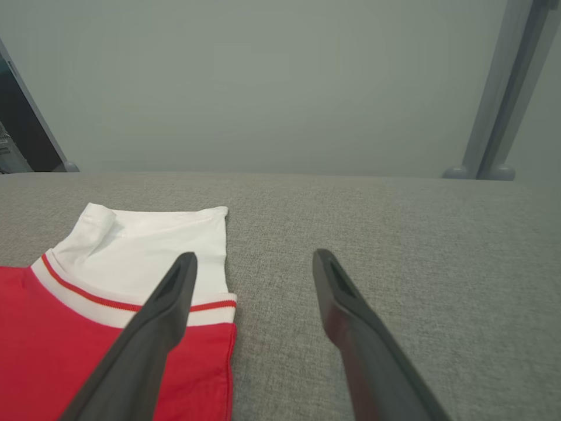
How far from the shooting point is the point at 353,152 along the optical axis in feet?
1.753

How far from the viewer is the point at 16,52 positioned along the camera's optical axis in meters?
0.529

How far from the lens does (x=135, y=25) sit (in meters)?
0.465

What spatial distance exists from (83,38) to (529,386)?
0.723 metres

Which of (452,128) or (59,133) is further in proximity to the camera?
(59,133)

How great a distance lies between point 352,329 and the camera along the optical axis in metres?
0.078

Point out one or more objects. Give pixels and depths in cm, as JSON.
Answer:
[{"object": "white sleeve", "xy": [152, 240], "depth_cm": 22.1}, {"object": "metal post", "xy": [508, 99], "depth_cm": 44.0}]

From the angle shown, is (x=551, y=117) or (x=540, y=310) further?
(x=551, y=117)

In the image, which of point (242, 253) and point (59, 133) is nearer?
point (242, 253)

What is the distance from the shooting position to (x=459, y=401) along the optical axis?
0.132m

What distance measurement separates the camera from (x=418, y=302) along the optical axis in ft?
0.574

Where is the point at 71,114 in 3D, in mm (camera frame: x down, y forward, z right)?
(-221, 605, -480)

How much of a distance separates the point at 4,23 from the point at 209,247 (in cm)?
70.2

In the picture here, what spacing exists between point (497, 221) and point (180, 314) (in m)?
0.255

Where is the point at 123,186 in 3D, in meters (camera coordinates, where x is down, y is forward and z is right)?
(-0.029, 0.327, -0.189)

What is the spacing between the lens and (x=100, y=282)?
0.187 m

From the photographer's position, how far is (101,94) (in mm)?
559

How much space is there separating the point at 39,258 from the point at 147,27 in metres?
0.440
